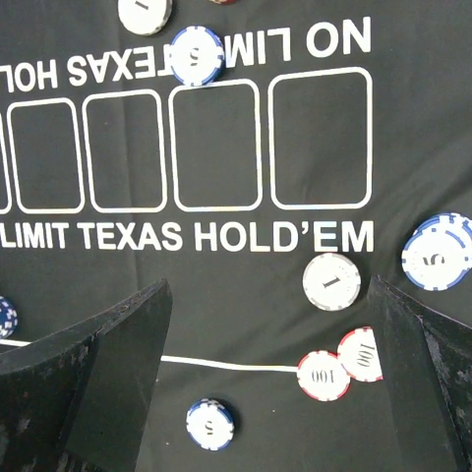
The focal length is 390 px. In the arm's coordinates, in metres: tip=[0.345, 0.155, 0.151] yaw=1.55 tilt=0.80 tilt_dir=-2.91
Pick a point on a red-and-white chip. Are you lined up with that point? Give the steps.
Red-and-white chip: at (323, 376)
Spot straight below the gripper: (324, 246)
Offset right in the image ≈ -0.002 m
Offset up in the image ≈ -0.098 m
Image right, in the arm's axes = (cos(yaw), sin(yaw)) = (cos(1.55), sin(1.55)) = (0.021, 1.000)
Image up, in the arm's axes = (-sin(yaw), cos(yaw)) = (-1.000, 0.021)
Move = offset right × image right + offset up × image up = -0.002 × (0.021, 1.000) + (-0.098) × (-1.000, 0.021) = (0.098, -0.004) m
Goal = tip + move = (0.345, 0.155) + (0.098, -0.004) = (0.443, 0.151) m
Length of the move = √(0.098² + (-0.004)²) = 0.098 m
Lined up (within 0.02 m)? 0.098 ≥ 0.02, so no
